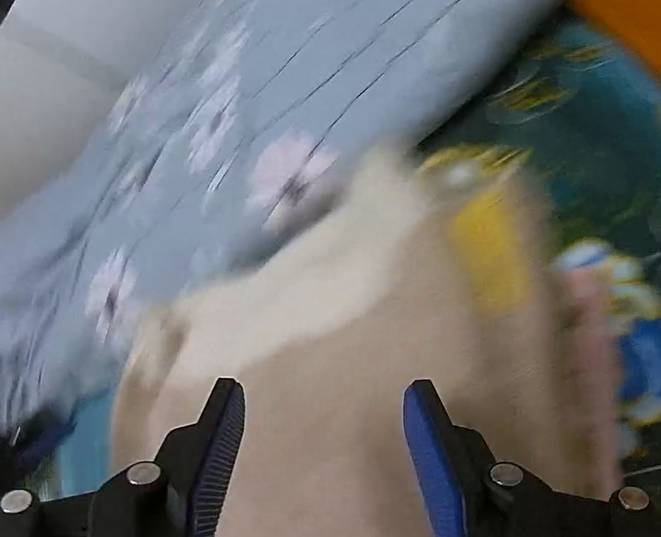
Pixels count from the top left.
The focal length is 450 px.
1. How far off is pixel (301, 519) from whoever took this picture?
193 millimeters.
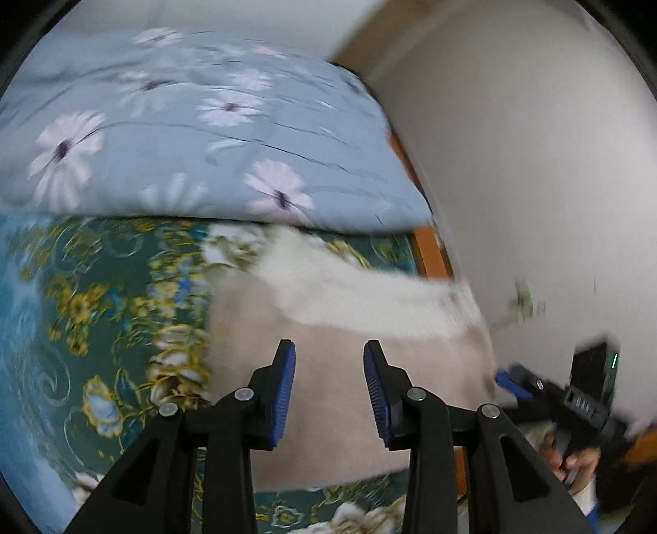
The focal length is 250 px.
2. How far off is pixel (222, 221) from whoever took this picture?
410 millimeters.
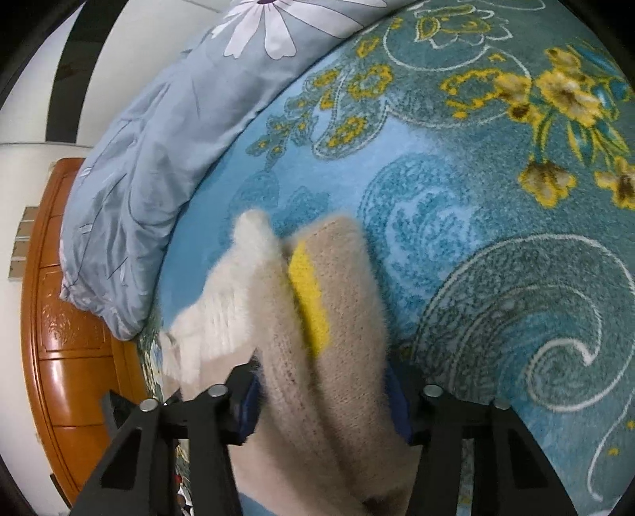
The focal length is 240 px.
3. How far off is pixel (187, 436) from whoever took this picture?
64 millimeters.
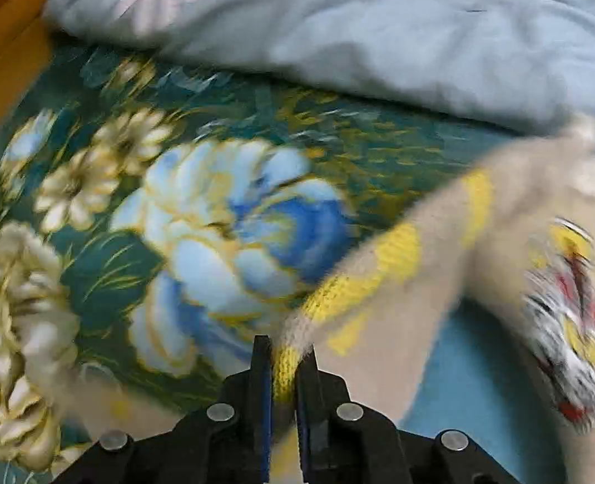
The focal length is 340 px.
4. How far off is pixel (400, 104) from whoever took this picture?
343 millimeters.
